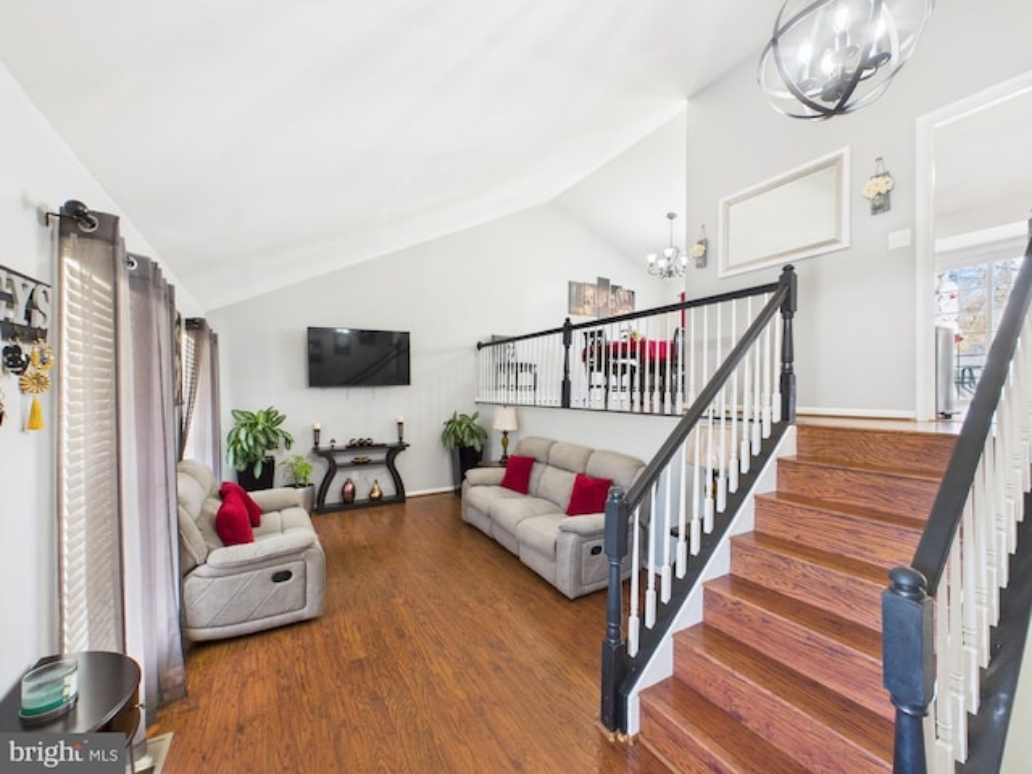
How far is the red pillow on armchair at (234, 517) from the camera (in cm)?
282.4
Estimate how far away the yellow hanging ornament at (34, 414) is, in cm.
143.2
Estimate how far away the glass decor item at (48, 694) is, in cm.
123.8
